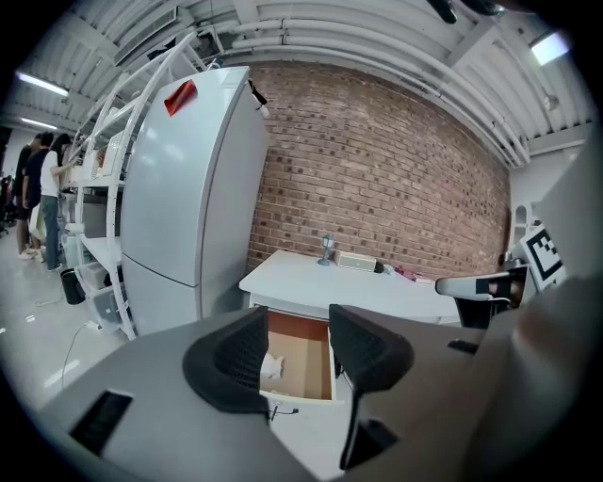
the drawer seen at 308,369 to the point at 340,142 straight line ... 131.2 centimetres
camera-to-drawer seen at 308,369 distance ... 39.9 centimetres
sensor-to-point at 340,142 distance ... 91.7 centimetres
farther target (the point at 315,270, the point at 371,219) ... The point at 371,219
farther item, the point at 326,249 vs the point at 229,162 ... The point at 326,249
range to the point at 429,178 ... 92.0 centimetres
